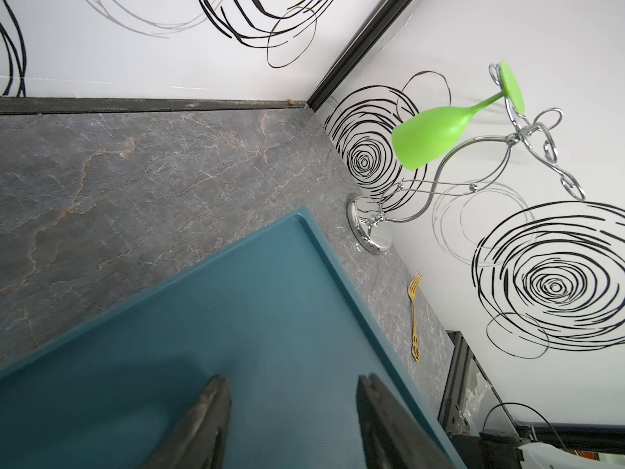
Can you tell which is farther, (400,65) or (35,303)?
(400,65)

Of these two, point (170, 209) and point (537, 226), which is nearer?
point (170, 209)

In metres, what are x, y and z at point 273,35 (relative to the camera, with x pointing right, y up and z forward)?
(-0.074, 0.342, 0.480)

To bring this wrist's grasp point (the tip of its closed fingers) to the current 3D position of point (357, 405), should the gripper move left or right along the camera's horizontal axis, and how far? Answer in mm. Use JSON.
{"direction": "right", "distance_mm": 23}

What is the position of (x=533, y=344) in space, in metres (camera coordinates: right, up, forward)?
(0.534, -0.251, 0.679)

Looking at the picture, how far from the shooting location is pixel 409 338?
1.939 ft

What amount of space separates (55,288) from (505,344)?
909 mm

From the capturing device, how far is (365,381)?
89mm

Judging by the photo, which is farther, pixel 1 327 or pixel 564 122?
pixel 564 122

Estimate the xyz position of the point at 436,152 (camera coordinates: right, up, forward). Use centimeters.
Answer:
(21.0, 13.1, 46.7)

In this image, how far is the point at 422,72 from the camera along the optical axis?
626 mm

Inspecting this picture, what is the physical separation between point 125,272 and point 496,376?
0.908 metres

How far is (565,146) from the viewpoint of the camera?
0.544 m

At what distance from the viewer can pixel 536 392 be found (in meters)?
0.709

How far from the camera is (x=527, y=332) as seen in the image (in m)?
0.678

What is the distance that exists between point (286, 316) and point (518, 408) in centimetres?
92.8

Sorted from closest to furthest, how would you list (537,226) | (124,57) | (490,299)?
(124,57) → (537,226) → (490,299)

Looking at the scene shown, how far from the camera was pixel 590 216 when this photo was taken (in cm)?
55.7

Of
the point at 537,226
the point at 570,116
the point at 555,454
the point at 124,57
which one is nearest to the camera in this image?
the point at 124,57

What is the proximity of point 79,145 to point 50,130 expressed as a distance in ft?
0.094

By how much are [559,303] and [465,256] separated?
0.660 ft

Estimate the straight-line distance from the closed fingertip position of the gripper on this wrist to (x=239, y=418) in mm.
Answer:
24

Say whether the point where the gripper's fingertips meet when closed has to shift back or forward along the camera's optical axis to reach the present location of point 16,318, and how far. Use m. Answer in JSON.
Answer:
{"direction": "forward", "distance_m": 0.112}

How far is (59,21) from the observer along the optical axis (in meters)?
0.265

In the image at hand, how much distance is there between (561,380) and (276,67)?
949 millimetres

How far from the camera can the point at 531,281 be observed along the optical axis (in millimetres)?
642

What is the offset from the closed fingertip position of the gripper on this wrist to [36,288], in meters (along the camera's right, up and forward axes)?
(-0.249, 0.005, 0.127)
